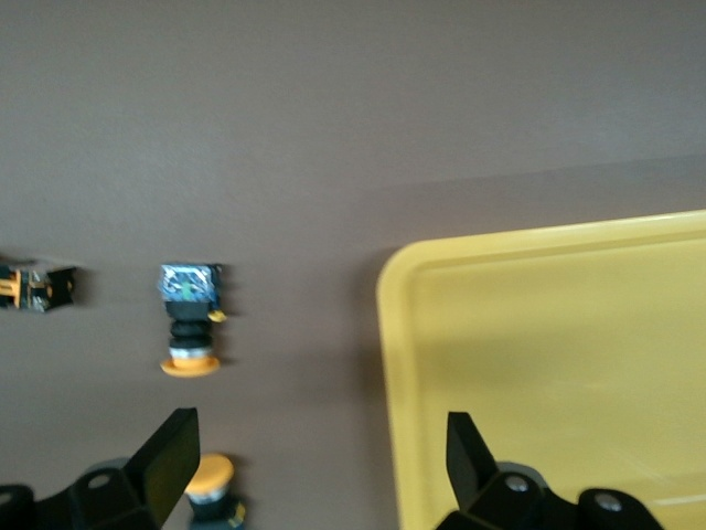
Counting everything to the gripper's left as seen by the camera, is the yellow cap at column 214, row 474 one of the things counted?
Yes.
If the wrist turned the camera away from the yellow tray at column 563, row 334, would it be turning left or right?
Left.
